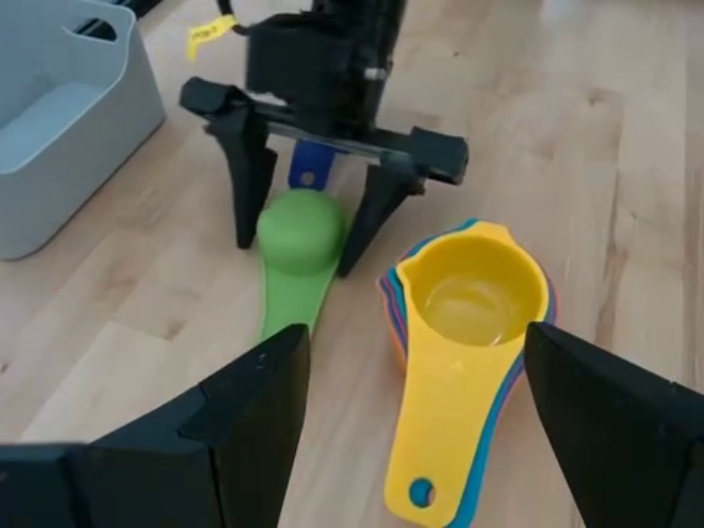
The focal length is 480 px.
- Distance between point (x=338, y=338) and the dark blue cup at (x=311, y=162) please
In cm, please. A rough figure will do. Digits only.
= 14
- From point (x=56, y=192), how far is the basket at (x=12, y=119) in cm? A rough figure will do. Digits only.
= 15
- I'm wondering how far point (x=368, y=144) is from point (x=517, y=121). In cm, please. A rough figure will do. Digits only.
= 17
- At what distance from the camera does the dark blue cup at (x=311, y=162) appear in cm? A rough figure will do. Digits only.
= 36
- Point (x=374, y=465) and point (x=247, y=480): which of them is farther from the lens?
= point (x=374, y=465)
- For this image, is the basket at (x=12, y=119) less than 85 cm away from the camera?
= yep
